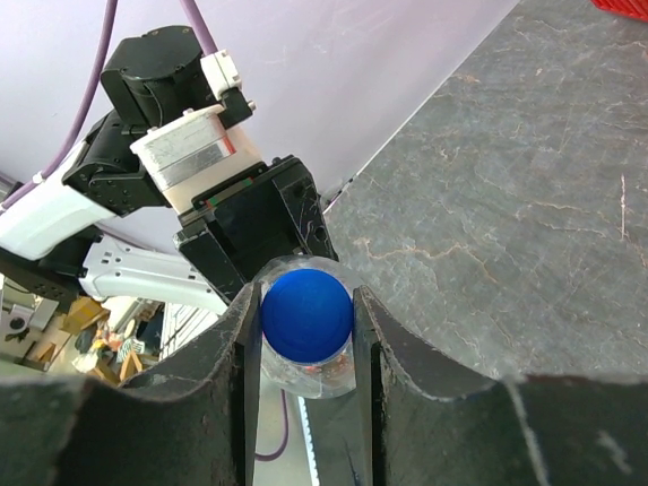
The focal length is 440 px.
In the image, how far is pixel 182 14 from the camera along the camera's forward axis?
0.63m

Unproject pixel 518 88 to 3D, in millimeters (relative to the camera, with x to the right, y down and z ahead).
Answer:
(244, -194, 557)

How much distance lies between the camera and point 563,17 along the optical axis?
0.55 meters

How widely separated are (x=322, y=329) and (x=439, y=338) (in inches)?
14.78

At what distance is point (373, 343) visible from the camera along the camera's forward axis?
102mm

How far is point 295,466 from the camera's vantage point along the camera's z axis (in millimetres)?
556

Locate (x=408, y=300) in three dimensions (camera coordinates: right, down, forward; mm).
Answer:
(103, 69, 541)

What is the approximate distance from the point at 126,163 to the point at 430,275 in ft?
1.17

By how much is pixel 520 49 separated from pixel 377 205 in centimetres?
28.3

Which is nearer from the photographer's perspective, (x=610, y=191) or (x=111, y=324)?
(x=610, y=191)

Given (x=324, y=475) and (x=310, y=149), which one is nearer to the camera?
(x=324, y=475)

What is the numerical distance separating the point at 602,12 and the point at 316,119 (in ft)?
1.39

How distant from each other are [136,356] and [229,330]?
2.90 m

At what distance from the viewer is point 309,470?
0.54 meters

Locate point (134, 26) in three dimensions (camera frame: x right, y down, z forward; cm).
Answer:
(-27.4, -31.2, 62.6)

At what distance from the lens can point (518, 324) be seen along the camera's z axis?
41.9 centimetres

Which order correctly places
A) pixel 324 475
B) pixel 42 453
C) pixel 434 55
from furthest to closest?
pixel 434 55
pixel 324 475
pixel 42 453

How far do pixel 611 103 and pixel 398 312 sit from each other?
31.6cm

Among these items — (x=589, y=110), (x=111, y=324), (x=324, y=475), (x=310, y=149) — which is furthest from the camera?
(x=111, y=324)

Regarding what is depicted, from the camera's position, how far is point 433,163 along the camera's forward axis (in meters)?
0.62

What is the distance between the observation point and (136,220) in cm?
80.5

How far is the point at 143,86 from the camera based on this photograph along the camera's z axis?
264 mm
